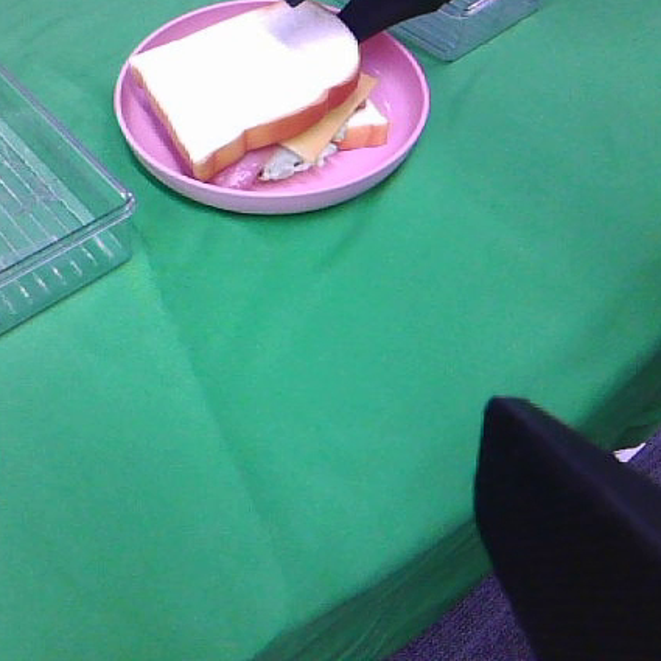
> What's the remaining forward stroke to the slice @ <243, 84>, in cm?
about 39.6cm
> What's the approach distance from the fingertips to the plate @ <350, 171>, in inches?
about 15.1in
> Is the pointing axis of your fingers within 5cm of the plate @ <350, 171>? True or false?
false
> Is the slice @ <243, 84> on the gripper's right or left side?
right
